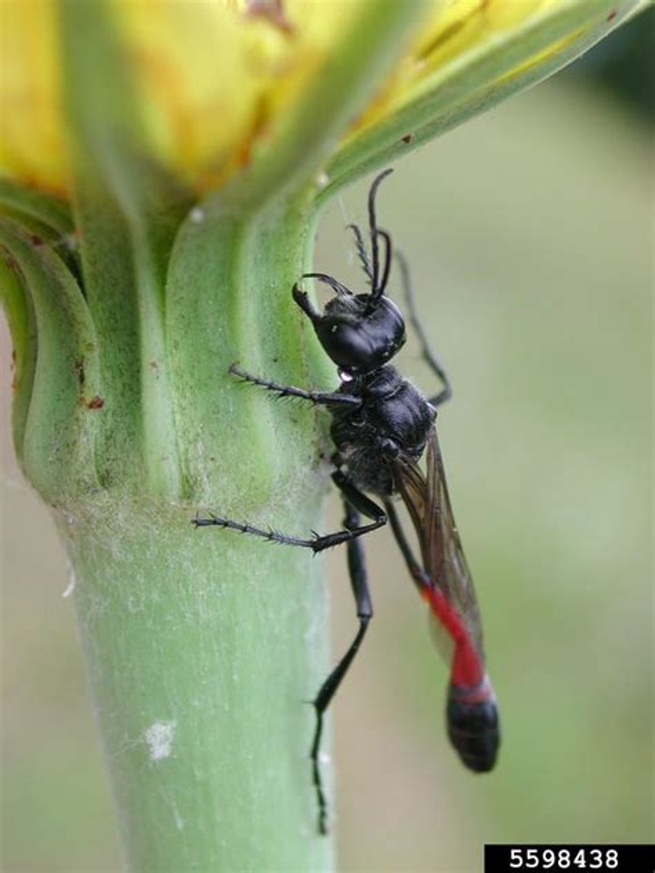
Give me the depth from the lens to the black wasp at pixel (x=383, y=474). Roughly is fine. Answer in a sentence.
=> The depth is 3 in.
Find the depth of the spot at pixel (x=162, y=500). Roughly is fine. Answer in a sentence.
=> It's roughly 2 in from the lens.
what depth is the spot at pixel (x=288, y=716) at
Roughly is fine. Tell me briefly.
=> 2 in, roughly.
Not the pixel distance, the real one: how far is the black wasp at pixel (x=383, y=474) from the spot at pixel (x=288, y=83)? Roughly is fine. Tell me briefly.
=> Just about 1 in.
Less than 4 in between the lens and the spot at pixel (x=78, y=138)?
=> yes
